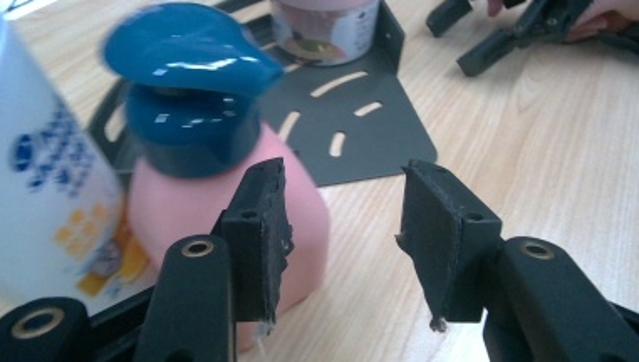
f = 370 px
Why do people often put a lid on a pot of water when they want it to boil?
A lid keeps the heat in, so the water boils sooner.
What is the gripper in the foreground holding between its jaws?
Nothing, the jaws are empty
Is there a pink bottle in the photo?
Yes, there is a pink bottle on the left side.
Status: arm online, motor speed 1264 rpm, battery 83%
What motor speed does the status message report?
The motor speed is reported as 1264 rpm.
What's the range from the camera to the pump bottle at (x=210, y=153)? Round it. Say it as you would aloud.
Ten centimetres.
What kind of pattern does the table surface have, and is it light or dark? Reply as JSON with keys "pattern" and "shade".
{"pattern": "wood grain", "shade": "light"}
